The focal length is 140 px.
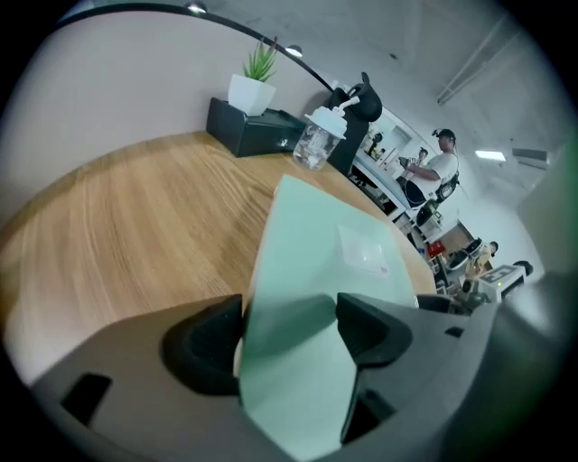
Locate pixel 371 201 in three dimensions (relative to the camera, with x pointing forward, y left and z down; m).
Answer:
(0.422, -0.281, -0.100)

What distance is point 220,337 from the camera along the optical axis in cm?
5.2

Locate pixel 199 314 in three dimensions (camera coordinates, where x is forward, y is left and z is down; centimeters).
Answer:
(4.7, 4.0, 3.7)

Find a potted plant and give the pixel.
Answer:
(253,78)

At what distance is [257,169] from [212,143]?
4.58 inches

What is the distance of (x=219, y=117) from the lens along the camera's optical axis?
0.207 metres

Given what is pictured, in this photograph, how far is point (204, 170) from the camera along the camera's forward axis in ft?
0.585

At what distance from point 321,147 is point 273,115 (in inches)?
5.98

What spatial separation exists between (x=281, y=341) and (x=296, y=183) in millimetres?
144

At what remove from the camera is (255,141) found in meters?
0.230

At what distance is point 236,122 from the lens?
0.195 meters

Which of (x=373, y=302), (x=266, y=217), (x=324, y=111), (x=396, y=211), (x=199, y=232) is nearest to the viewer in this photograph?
(x=373, y=302)

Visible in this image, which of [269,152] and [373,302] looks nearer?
[373,302]

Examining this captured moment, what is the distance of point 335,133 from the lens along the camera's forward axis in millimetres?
266

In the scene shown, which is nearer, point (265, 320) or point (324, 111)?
point (265, 320)

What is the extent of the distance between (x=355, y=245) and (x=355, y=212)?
1.98 inches

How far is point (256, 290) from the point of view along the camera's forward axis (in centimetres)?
8.3

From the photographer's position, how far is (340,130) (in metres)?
0.265
